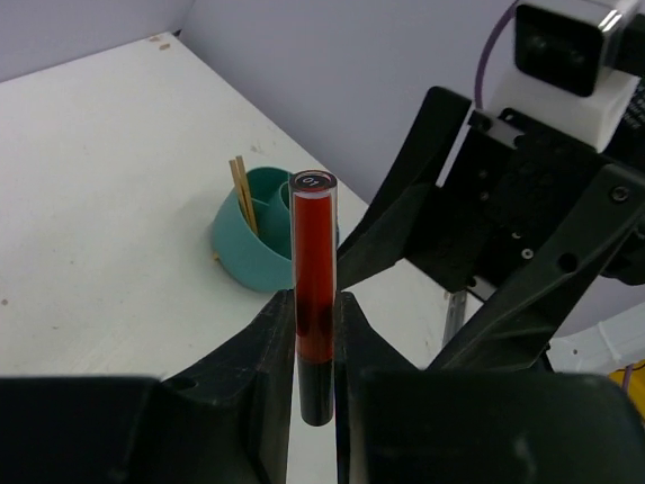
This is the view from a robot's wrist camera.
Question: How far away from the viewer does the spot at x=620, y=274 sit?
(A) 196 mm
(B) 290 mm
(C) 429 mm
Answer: (B) 290 mm

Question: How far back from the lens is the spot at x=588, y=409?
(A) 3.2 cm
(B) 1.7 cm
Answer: (A) 3.2 cm

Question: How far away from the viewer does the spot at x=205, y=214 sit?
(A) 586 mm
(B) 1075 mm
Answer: (A) 586 mm

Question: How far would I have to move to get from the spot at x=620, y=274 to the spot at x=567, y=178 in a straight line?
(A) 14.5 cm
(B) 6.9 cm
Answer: (A) 14.5 cm

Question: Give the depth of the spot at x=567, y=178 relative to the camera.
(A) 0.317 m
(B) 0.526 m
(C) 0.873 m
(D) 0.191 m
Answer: (D) 0.191 m

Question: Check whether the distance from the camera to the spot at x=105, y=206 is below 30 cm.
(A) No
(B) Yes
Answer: (A) No

